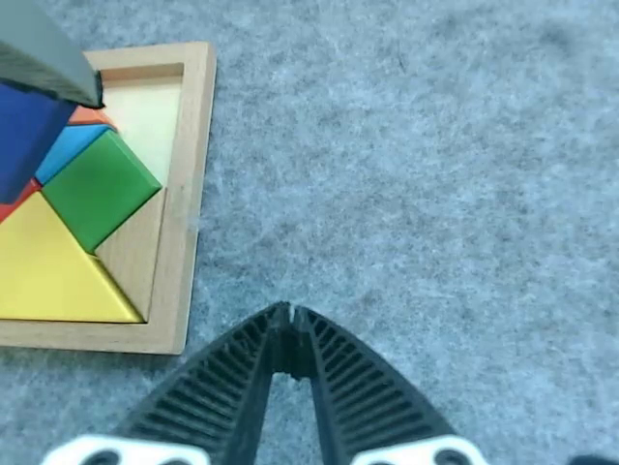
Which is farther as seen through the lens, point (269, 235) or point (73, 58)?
point (269, 235)

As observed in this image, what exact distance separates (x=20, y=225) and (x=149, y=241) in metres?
0.05

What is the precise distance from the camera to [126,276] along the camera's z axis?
0.15 m

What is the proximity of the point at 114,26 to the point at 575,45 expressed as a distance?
0.617 ft

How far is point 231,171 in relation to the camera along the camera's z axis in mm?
164

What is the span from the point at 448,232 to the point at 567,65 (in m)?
0.07

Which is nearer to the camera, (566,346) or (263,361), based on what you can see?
(263,361)

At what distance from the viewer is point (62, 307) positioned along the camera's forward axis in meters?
0.15

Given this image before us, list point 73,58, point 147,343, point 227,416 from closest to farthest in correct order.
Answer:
point 227,416 → point 73,58 → point 147,343

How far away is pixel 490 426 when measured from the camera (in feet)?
0.42

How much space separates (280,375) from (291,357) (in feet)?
0.09

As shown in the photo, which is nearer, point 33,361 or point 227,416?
point 227,416

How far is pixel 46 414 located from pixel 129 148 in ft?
0.33

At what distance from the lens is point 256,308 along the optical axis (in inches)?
5.89

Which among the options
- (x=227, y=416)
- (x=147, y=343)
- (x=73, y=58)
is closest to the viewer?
(x=227, y=416)

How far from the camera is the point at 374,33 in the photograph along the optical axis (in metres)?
0.17

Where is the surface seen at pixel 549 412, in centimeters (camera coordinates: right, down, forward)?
(6.7, 5.2, 12.7)

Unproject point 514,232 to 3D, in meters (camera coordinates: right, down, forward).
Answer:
(0.063, 0.000, 0.142)

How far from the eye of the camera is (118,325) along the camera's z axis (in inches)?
5.82

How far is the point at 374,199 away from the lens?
0.15m

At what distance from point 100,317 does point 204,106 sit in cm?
8.5

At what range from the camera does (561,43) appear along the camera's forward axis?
15.7cm

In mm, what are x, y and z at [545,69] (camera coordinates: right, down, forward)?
(80, -58, 155)
